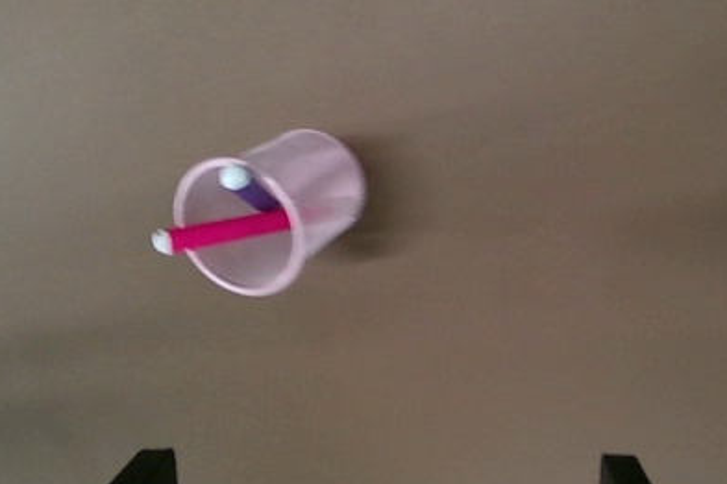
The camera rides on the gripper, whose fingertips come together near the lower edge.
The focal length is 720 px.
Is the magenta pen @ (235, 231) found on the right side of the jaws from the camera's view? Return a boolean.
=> false
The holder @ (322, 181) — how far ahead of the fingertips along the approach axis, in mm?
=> 310 mm
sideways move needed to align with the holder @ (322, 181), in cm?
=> left: 6.4 cm
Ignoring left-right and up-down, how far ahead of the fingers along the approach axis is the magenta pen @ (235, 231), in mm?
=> 290 mm
